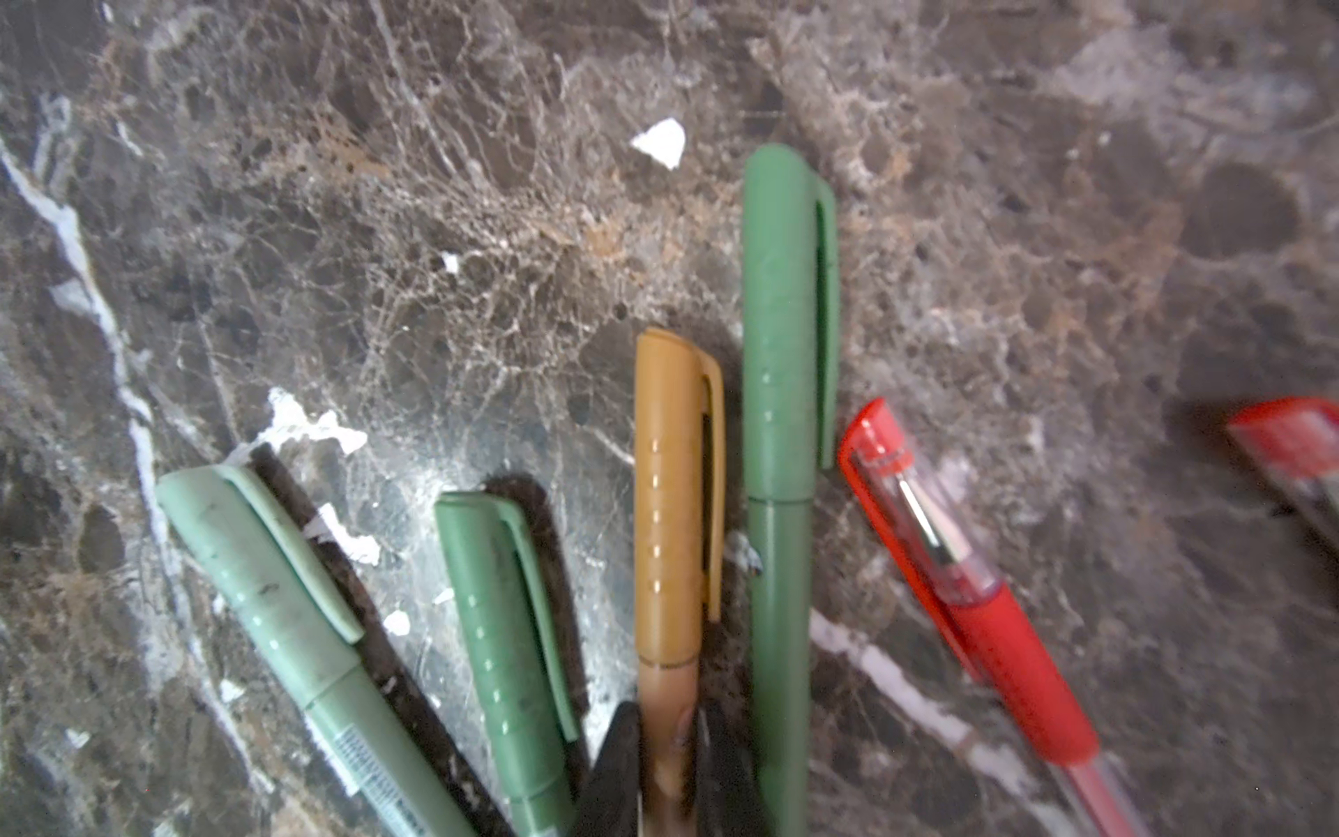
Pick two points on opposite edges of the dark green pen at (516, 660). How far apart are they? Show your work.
Actual span ≈ 1.6 cm
Edges: (473, 671), (557, 651)
Span in pixels = √((557 - 473)² + (671 - 651)²) = 86 px
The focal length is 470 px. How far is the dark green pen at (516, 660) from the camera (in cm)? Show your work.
Distance from the camera = focal length · actual span / span in pixels = 470 · 1.6 / 86 = 8.7 cm
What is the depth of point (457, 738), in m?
0.11
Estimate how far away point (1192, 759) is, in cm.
8.5
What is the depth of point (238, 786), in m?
0.12
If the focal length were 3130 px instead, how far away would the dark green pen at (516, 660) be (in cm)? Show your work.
Distance from the camera = focal length · actual span / span in pixels = 3130 · 1.6 / 86 = 58.2 cm
